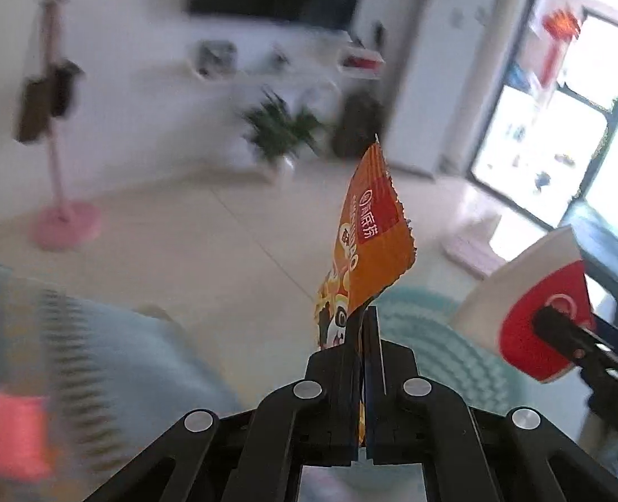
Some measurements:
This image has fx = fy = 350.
Query: Next: the spot at 444,288 or the crinkled orange foil snack wrapper at 370,228, which is closer to the camera?
Result: The crinkled orange foil snack wrapper at 370,228.
Query: Next: the spot at 488,183 or the spot at 411,66, which is closer to the camera?
Result: The spot at 411,66.
Query: Next: the spot at 519,108 or the spot at 120,263, which is closer to the camera?
Result: The spot at 120,263.
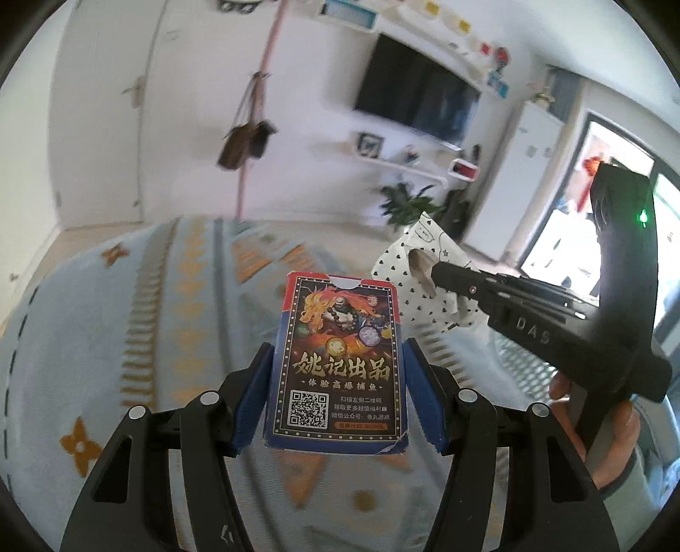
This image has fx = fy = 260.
Query: Next: the bag at 425,285 or the playing-card box at 338,361, which is closer to the camera?
Result: The playing-card box.
Query: Next: the spot at 186,109 or the spot at 501,88, which is closer to the camera?
Result: The spot at 186,109.
Query: Next: the spot at 257,104 or the spot at 396,360, which is closer to the camera?
Result: The spot at 396,360.
